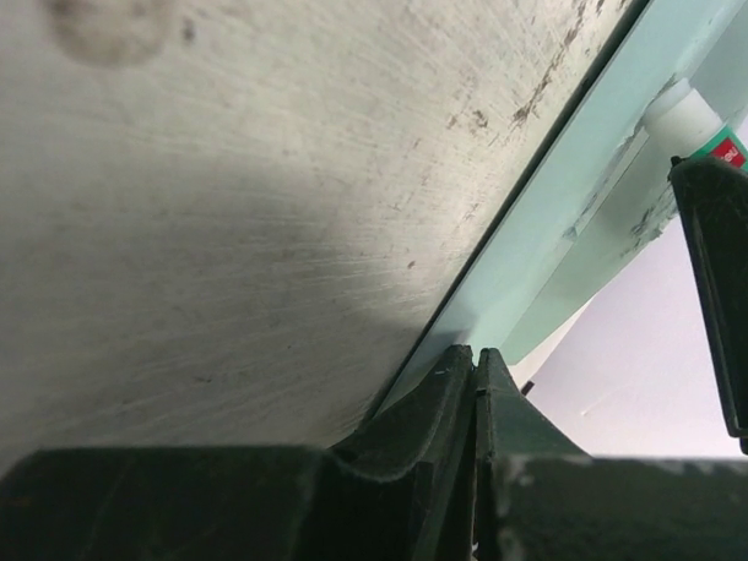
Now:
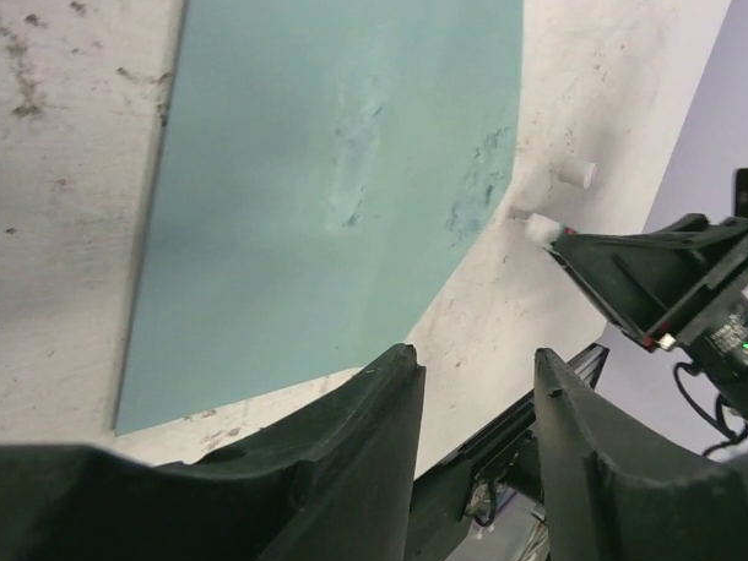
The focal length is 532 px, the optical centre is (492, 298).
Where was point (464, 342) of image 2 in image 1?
hidden
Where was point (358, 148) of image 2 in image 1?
[597, 198]
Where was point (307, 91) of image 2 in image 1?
[622, 135]
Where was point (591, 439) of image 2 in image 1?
on the gripper
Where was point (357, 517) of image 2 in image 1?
on the gripper
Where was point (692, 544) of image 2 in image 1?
on the gripper
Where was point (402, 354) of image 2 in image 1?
on the gripper
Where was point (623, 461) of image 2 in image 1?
on the gripper
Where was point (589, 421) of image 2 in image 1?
on the gripper
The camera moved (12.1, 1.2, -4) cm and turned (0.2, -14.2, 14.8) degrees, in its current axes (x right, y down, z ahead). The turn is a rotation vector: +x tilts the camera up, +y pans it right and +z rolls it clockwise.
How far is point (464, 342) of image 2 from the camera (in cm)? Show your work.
Same point in image 1: hidden, so can't triangulate
Depth by eye ≈ 37.6 cm
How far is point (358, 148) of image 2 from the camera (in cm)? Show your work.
Same point in image 1: (597, 198)
Lens distortion: small
Without the rotation = (597, 198) rotated by (-0.2, 14.2, -14.8) degrees = (710, 149)
Shift in x = 710 − 358 = 352 px
Pixels from centre = 710 − 492 = 218 px
Depth = (focal length × move right − pixels from centre × move ahead) / shift = (532 × 12.1 − 218 × (-4)) / 352 = (6437.2 − (-872)) / 352 = 7309.2 / 352 = 20.8 cm
